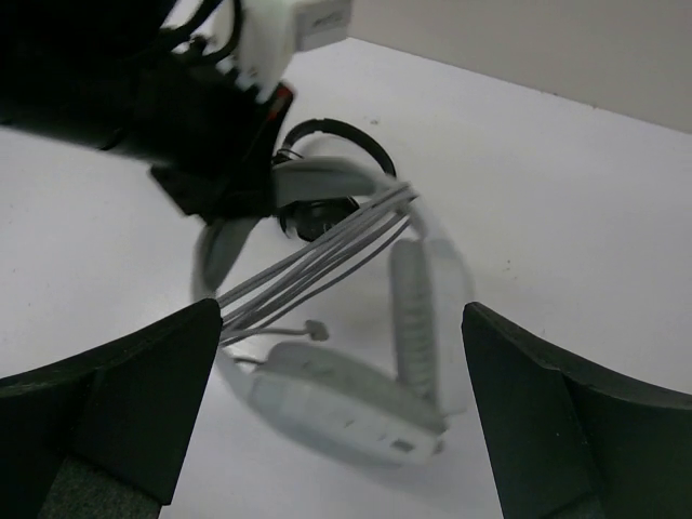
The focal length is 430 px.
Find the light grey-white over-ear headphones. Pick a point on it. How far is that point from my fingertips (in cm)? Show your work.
Where the fingertips would meet: pixel (338, 311), depth ~ 14.9 cm
Light grey-white over-ear headphones: pixel (318, 395), depth ~ 24.4 cm
Forward = object depth - fingertip depth = 24.4 - 14.9 = 9.5 cm
Right of the fingertips ~ -1.5 cm
Down from the fingertips ~ 6.1 cm
Distance = sqrt(forward**2 + right**2 + down**2) = sqrt(9.5**2 + (-1.5)**2 + 6.1**2) = 11.4 cm
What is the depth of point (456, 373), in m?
0.268
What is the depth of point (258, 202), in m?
0.323
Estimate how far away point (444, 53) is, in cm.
63.0
